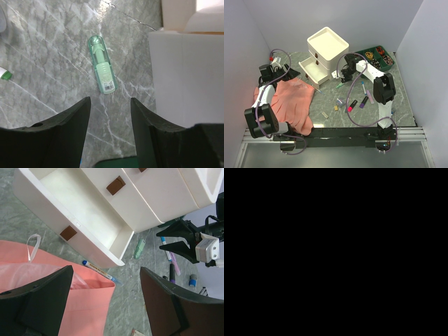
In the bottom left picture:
To grab the blue-capped pen near <99, 272>, do I steer left or right?
=> left
25 cm forward along the gripper axis — would that still leave it short of the blue-capped pen near <99, 272>?
=> no
